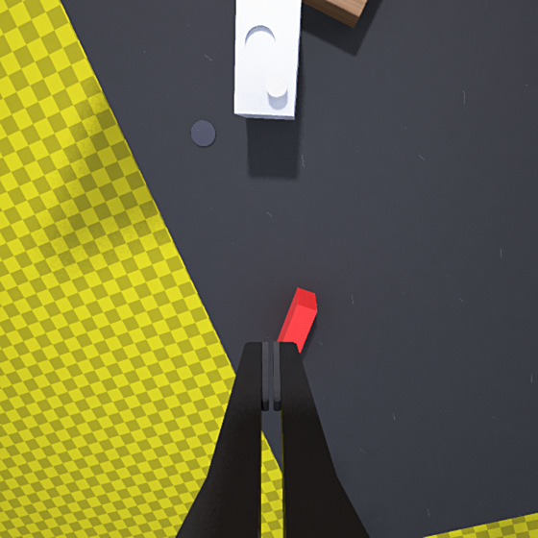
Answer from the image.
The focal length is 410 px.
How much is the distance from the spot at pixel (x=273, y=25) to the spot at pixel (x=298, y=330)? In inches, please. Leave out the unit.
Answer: 11
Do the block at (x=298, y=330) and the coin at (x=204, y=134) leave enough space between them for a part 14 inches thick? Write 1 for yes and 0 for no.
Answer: 0
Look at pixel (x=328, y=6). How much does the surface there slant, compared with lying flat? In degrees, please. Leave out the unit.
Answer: 89
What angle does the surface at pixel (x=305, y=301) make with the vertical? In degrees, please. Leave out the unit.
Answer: 0
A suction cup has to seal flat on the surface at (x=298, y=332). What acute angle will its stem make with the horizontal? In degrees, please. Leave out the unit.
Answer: 90
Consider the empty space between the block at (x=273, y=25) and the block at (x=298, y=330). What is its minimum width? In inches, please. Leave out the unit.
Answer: 7
